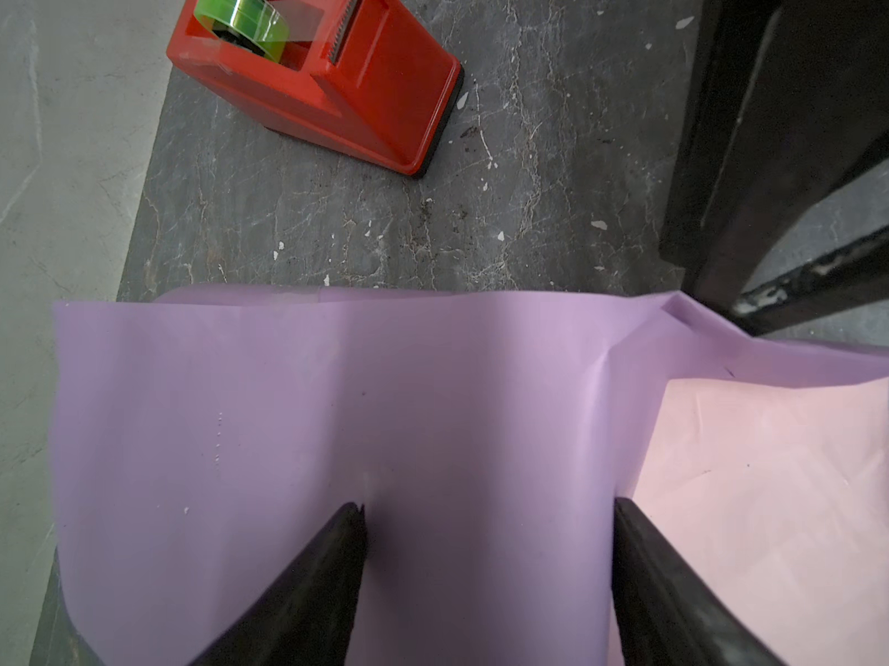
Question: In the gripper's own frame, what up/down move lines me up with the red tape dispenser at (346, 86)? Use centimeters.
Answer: Up 10 cm

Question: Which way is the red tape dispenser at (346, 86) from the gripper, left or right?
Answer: Left

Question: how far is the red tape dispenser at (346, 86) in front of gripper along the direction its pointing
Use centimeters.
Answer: Roughly 12 cm

